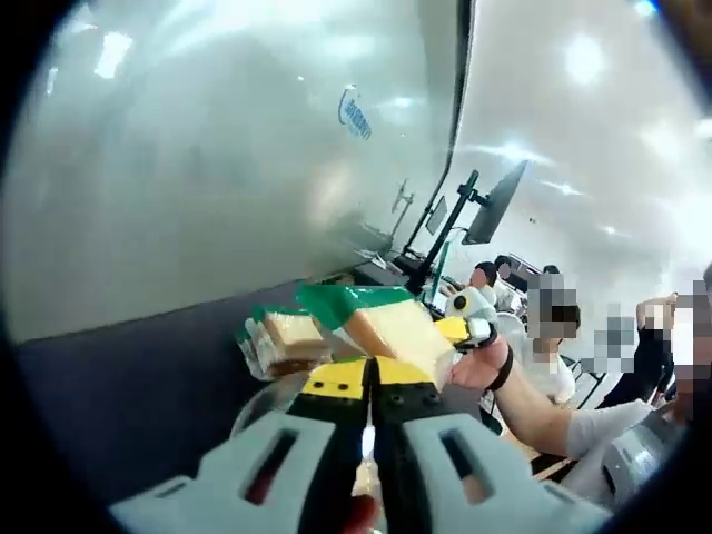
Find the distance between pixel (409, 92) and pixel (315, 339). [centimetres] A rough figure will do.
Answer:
94 centimetres.
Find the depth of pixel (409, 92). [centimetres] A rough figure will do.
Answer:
76 centimetres.
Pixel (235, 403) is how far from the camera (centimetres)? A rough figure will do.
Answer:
27 centimetres.
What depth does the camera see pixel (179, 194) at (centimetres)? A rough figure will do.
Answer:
25 centimetres.
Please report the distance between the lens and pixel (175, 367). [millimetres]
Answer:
248 millimetres.
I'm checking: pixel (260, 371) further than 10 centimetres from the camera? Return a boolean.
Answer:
True
